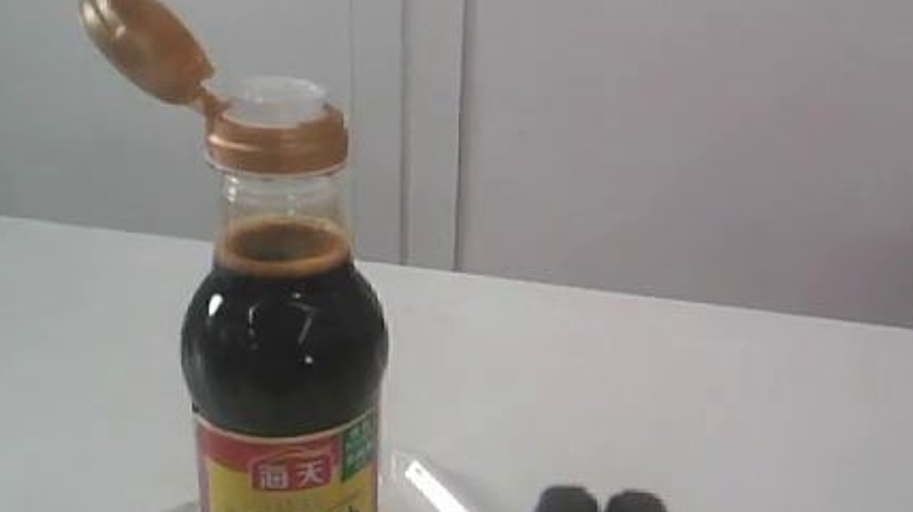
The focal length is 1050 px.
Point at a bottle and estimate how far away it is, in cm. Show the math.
Location: (284, 325)
Edges: (183, 358), (382, 320)
Apparent span = √((382 - 183)² + (358 - 320)²) = 203 px
Real span ≈ 6.3 cm
Distance = focal length · real span / apparent span = 1050 · 6.3 / 203 = 32.6 cm
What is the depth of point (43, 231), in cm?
79.8
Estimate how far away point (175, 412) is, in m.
0.586
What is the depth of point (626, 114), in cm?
107.9
